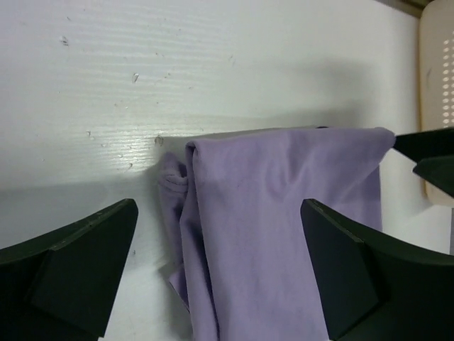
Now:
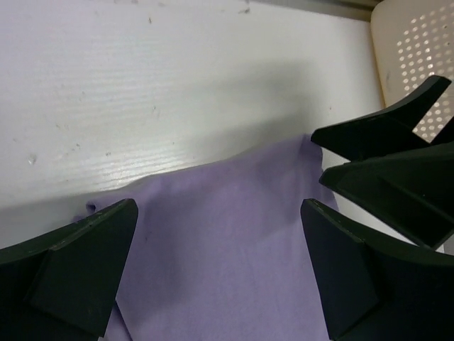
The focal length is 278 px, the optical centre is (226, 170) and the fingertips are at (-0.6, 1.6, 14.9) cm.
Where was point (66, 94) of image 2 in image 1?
[166, 27]
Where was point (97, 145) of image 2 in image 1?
[184, 78]
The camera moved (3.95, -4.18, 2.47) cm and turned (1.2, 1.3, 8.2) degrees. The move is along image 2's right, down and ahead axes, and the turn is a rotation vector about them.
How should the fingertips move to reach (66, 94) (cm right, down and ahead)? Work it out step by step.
In image 1: (166, 27)
Lens distortion: small
Corrected for the turn = (166, 27) rotated by (-1.2, -1.3, -8.2) degrees = (141, 44)
Disparity in x = 141 - 66 = 75 px
Pixels from centre = 141 - 226 = -85 px
Depth = (focal length * move right - pixels from centre * move ahead) / disparity = (278 * 3.95 - (-85) * 2.47) / 75 = (1098.1 - (-209.95)) / 75 = 1308.05 / 75 = 17.4 cm
Right of the camera = (x - centre x) * depth / focal length = (66 - 226) * 17.4 / 278 = -10.0 cm
Down from the camera = (y - centre y) * depth / focal length = (94 - 170) * 17.4 / 278 = -4.8 cm
From the fingertips = (right, down, depth) - fingertips = (-10.0, -4.8, 17.4) - (-0.6, 1.6, 14.9) = (-9.4, -6.4, 2.5) cm
Between the fingers? no
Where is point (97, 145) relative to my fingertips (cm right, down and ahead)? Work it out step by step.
In image 1: (184, 78)
Lens distortion: small
Corrected for the turn = (184, 78) rotated by (-1.2, -1.3, -8.2) degrees = (166, 91)
Disparity in x = 166 - 97 = 69 px
Pixels from centre = 166 - 226 = -60 px
Depth = (focal length * move right - pixels from centre * move ahead) / disparity = (278 * 3.95 - (-60) * 2.47) / 69 = (1098.1 - (-148.2)) / 69 = 1246.3 / 69 = 18.1 cm
Right of the camera = (x - centre x) * depth / focal length = (97 - 226) * 18.1 / 278 = -8.4 cm
Down from the camera = (y - centre y) * depth / focal length = (145 - 170) * 18.1 / 278 = -1.6 cm
From the fingertips = (right, down, depth) - fingertips = (-8.4, -1.6, 18.1) - (-0.6, 1.6, 14.9) = (-7.8, -3.2, 3.2) cm
Between the fingers? no
